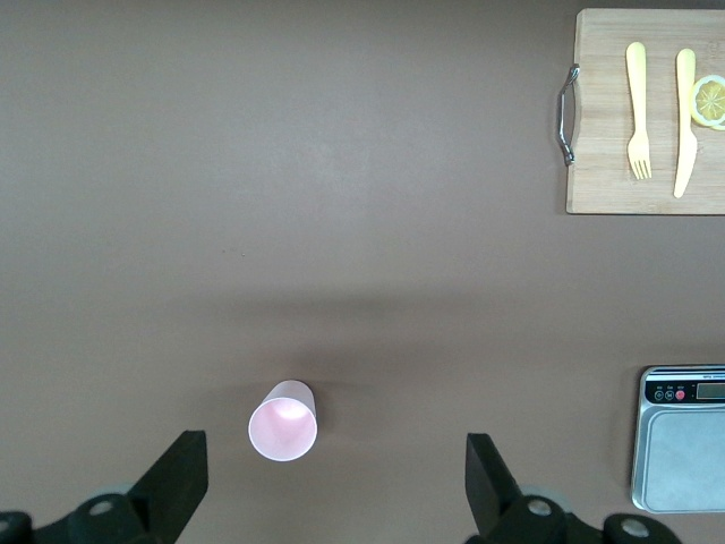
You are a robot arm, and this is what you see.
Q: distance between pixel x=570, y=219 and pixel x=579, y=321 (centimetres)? 13.4
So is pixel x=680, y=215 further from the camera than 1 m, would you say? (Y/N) N
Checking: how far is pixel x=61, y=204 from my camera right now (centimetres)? 52.5
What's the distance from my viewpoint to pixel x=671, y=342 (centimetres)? 58.4
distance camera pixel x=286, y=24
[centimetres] 50.8
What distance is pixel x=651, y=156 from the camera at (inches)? 21.3
